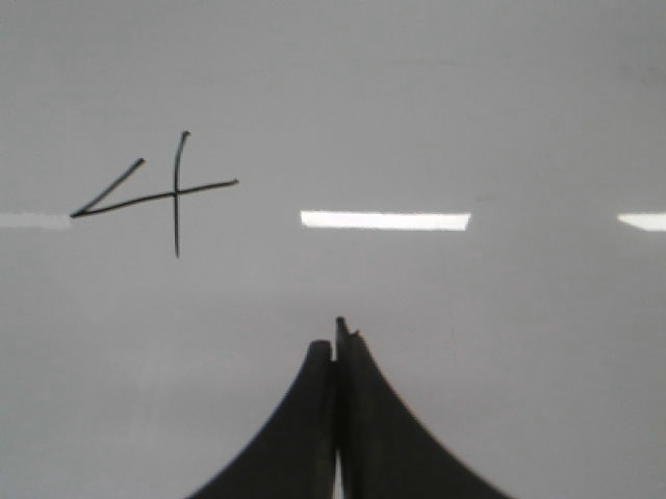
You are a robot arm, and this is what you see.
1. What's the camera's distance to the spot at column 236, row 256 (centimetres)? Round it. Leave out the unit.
35
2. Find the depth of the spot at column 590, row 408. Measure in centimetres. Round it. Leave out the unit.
32
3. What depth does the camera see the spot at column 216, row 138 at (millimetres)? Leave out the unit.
359
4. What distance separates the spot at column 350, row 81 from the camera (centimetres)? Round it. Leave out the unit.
36
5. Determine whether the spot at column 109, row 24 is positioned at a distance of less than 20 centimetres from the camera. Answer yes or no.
No
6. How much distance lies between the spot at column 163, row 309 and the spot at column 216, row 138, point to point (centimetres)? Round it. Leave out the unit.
12
